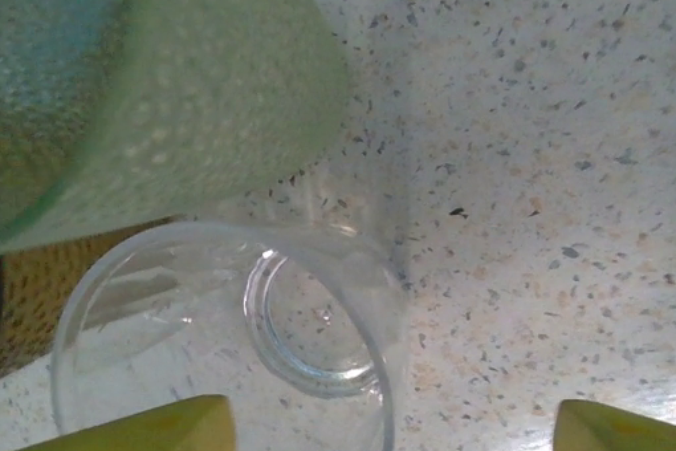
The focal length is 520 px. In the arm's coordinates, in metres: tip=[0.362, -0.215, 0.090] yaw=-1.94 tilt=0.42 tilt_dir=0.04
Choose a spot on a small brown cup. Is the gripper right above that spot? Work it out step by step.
Small brown cup: pixel (20, 297)
Going straight down, the gripper lands at: (434, 321)
Offset right in the image ≈ -0.081 m
Offset up in the image ≈ 0.019 m
Image right, in the arm's axes = (cos(yaw), sin(yaw)) = (cos(-1.94), sin(-1.94)) = (-0.361, -0.933)
Image up, in the arm's axes = (-sin(yaw), cos(yaw)) = (0.933, -0.361)
Move = offset right × image right + offset up × image up = -0.081 × (-0.361, -0.933) + 0.019 × (0.933, -0.361) = (0.047, 0.069) m
Target = tip + move = (0.362, -0.215) + (0.047, 0.069) = (0.409, -0.146) m
Length of the move = √(0.047² + 0.069²) = 0.083 m
Lined up (within 0.02 m)? 0.083 ≥ 0.02, so no
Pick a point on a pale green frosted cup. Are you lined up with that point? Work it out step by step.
Pale green frosted cup: pixel (159, 52)
Going straight down, the gripper lands at: (434, 321)
Offset right in the image ≈ -0.021 m
Offset up in the image ≈ 0.058 m
Image right, in the arm's axes = (cos(yaw), sin(yaw)) = (cos(-1.94), sin(-1.94)) = (-0.361, -0.933)
Image up, in the arm's axes = (-sin(yaw), cos(yaw)) = (0.933, -0.361)
Move = offset right × image right + offset up × image up = -0.021 × (-0.361, -0.933) + 0.058 × (0.933, -0.361) = (0.062, -0.001) m
Target = tip + move = (0.362, -0.215) + (0.062, -0.001) = (0.424, -0.216) m
Length of the move = √(0.062² + (-0.001)²) = 0.062 m
Lined up (within 0.02 m)? 0.062 ≥ 0.02, so no
